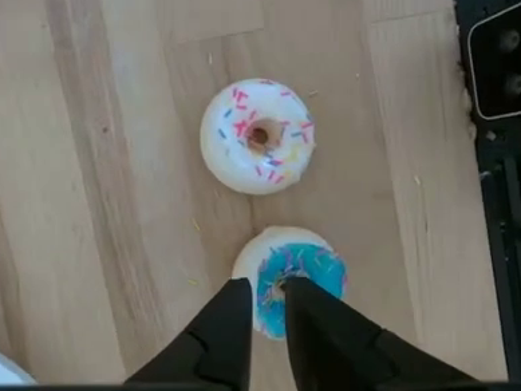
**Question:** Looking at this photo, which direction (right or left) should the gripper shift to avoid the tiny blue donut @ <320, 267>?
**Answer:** left

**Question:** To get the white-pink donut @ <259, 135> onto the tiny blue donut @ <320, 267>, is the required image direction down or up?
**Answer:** down

